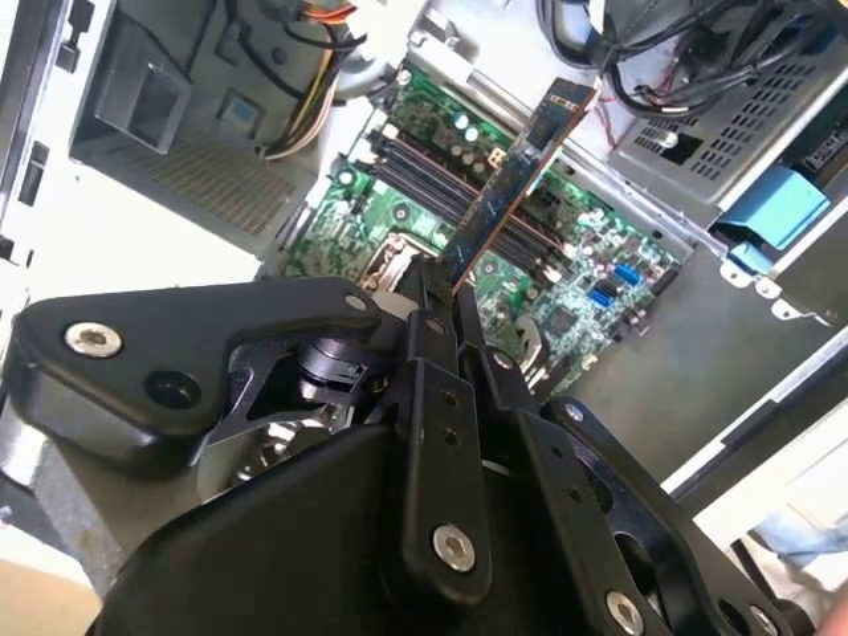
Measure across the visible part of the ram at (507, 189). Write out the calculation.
True size: about 6.3 cm
Edges: (448, 279), (578, 84)
Size in the image = sqrt((578 - 448)^2 + (279 - 84)^2) = 234 px
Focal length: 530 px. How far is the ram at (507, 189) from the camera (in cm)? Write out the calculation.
Depth = focal length * true size / size in the image = 530 * 6.3 / 234 = 14.3 cm
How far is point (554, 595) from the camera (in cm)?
6.8
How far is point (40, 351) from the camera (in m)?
0.062
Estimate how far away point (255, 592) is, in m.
0.054
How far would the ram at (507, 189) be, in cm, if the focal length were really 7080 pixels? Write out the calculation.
Depth = focal length * true size / size in the image = 7080 * 6.3 / 234 = 190.6 cm
